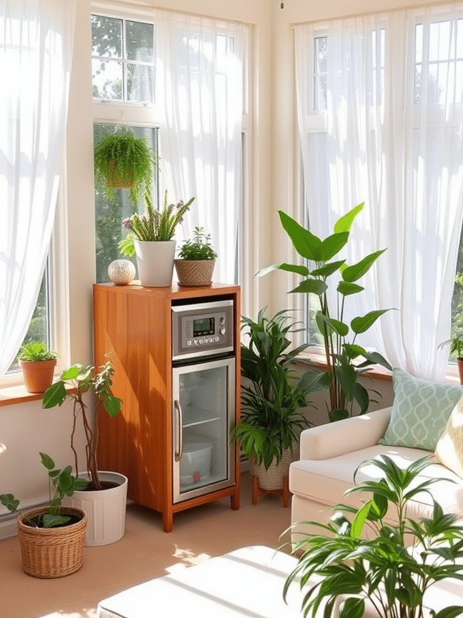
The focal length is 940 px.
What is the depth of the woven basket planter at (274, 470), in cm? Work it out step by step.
Edge pixels: (253, 463), (291, 463)
Actual span: about 20.7 cm
Apparent span = 291 - 253 = 38 px
Depth = focal length * actual span / apparent span = 940 * 20.7 / 38 = 512.1 cm
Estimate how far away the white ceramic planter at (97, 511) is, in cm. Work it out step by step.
Edge pixels: (99, 470), (99, 546)
Actual span: about 35.5 cm
Apparent span = 546 - 470 = 76 px
Depth = focal length * actual span / apparent span = 940 * 35.5 / 76 = 439.1 cm
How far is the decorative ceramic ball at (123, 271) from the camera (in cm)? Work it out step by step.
Edge pixels: (107, 271), (135, 271)
Actual span: about 14.5 cm
Apparent span = 135 - 107 = 28 px
Depth = focal length * actual span / apparent span = 940 * 14.5 / 28 = 486.8 cm
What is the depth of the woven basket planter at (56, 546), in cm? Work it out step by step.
Edge pixels: (47, 506), (47, 578)
Actual span: about 31.1 cm
Apparent span = 578 - 506 = 72 px
Depth = focal length * actual span / apparent span = 940 * 31.1 / 72 = 406.0 cm
